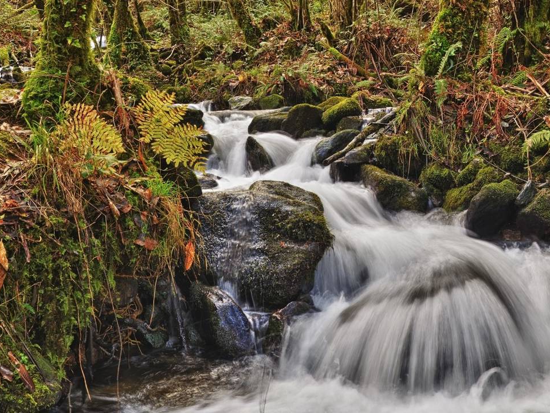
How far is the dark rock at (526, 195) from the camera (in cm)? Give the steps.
Edge pixels: (534, 182), (518, 207)
Physical size ≈ 37.9 cm
Size in pixels = √((534 - 518)² + (207 - 182)²) = 30 px
Focal length ≈ 450 px
Depth = focal length · physical size / size in pixels = 450 · 37.9 / 30 = 568.5 cm
